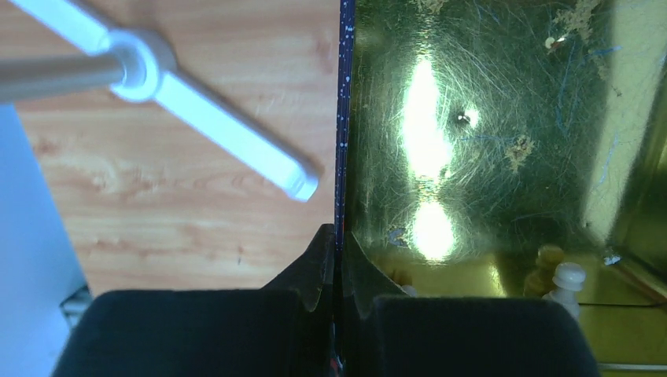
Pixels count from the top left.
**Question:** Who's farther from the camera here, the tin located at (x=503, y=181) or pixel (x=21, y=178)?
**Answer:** pixel (x=21, y=178)

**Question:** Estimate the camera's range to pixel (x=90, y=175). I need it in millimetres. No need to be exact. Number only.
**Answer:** 360

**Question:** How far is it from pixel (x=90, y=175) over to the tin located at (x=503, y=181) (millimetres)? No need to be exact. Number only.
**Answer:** 400

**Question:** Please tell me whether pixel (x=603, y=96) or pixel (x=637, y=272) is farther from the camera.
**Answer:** pixel (x=637, y=272)

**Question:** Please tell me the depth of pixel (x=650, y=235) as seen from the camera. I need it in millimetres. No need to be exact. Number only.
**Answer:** 158

